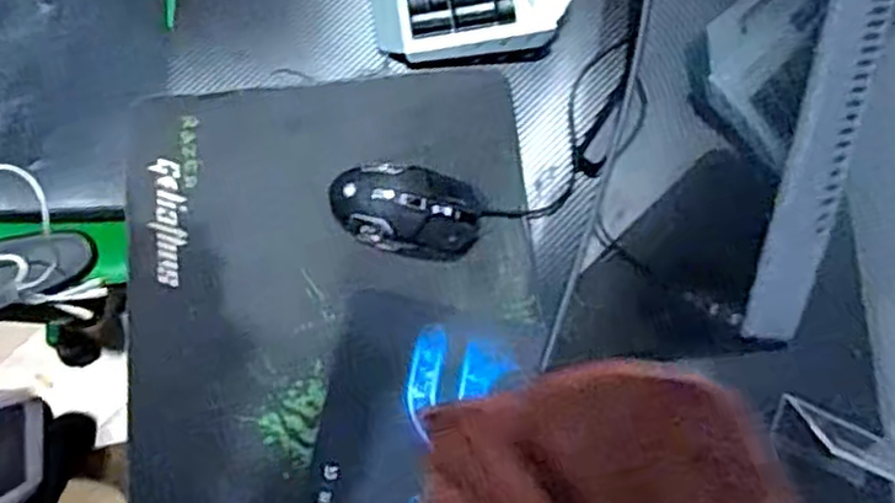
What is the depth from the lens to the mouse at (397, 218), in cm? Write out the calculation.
Opposite edges: (328, 193), (482, 227)
True span parallel to the image plane ≈ 13.2 cm
Span in pixels = sqrt((482 - 328)^2 + (227 - 193)^2) = 158 px
Focal length ≈ 810 px
Distance = focal length * true span / span in pixels = 810 * 13.2 / 158 = 67.7 cm
